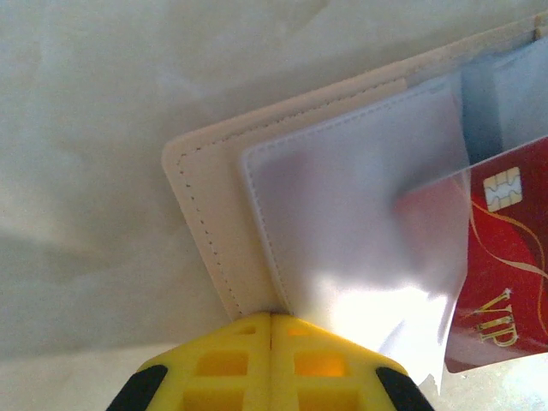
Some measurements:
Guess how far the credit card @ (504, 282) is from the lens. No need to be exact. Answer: 4 inches.
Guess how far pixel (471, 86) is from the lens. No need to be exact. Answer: 3 inches.
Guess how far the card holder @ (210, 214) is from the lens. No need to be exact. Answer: 3 inches.
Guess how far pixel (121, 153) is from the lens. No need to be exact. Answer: 3 inches.
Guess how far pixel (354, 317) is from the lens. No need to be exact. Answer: 4 inches.
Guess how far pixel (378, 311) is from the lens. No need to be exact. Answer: 4 inches.
